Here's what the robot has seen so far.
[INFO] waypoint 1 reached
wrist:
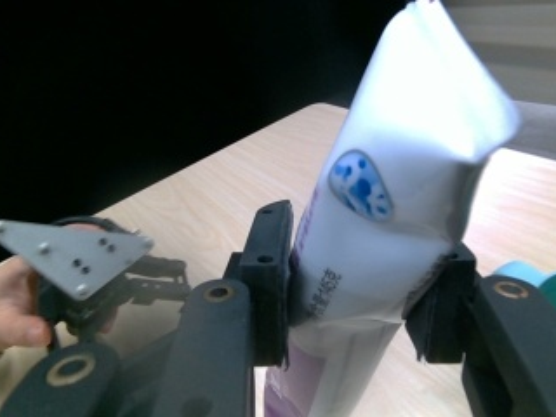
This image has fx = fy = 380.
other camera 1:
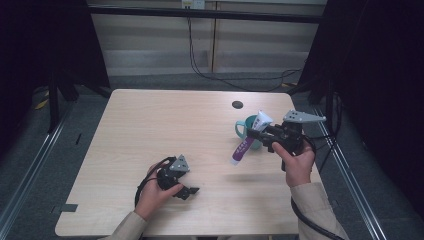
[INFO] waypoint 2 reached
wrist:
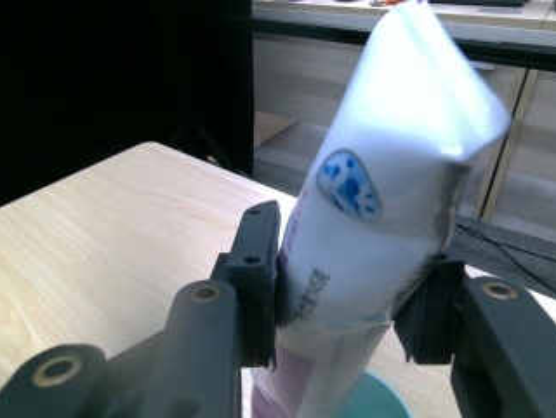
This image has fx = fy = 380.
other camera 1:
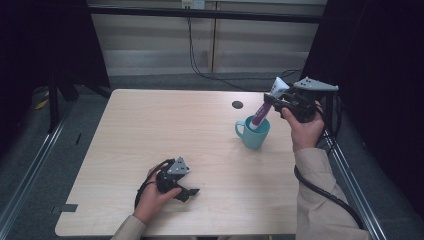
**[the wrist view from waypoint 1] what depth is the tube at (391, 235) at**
Roughly 67 mm.

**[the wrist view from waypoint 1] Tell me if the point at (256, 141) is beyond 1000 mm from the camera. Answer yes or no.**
No

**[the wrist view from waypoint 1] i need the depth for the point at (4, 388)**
Its depth is about 369 mm.

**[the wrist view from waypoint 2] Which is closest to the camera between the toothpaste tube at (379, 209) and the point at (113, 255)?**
the toothpaste tube at (379, 209)

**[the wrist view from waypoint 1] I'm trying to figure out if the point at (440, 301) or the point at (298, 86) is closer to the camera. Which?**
Looks like the point at (440, 301).

